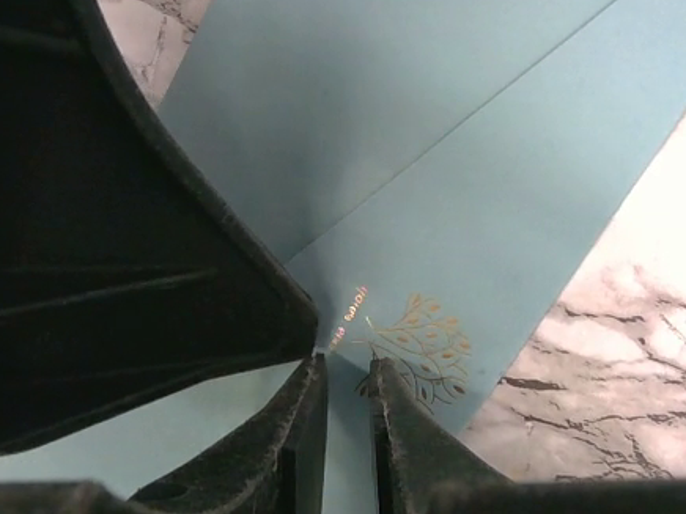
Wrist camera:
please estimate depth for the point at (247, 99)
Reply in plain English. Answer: Approximately 159 mm.
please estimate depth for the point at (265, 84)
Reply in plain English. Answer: Approximately 158 mm.
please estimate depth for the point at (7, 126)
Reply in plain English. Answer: Approximately 88 mm.
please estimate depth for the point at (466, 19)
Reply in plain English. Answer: Approximately 142 mm.
